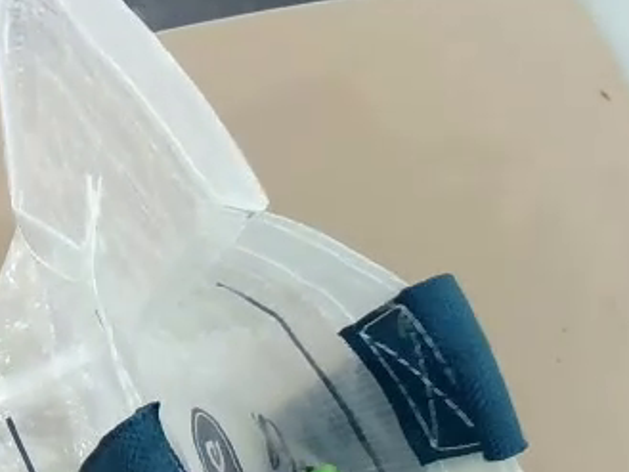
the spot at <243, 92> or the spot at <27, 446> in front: spot at <27, 446>
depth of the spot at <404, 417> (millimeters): 153
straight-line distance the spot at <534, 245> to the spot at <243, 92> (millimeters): 251
